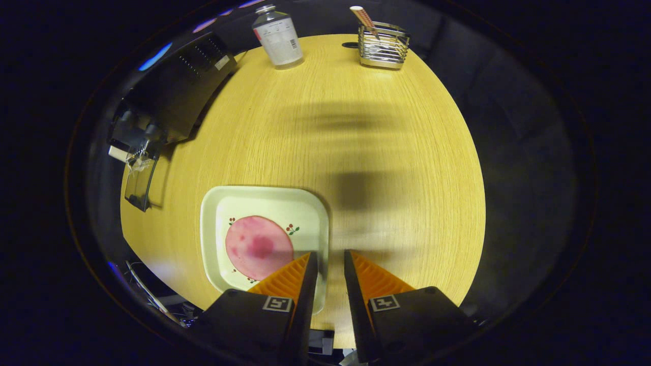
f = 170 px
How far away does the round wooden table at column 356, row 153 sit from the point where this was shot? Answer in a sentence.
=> The distance from the camera to the round wooden table at column 356, row 153 is 16.8 cm.
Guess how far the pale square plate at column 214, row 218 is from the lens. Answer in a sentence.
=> The pale square plate at column 214, row 218 is at a depth of 17.0 cm.
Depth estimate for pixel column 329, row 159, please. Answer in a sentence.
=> The estimated depth of pixel column 329, row 159 from the camera is 17.0 cm.
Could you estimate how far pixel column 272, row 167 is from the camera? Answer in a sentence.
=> The range from the camera to pixel column 272, row 167 is 17.6 cm.
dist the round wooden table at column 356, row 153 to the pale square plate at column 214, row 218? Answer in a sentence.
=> The round wooden table at column 356, row 153 and the pale square plate at column 214, row 218 sit about 19.3 cm from each other.
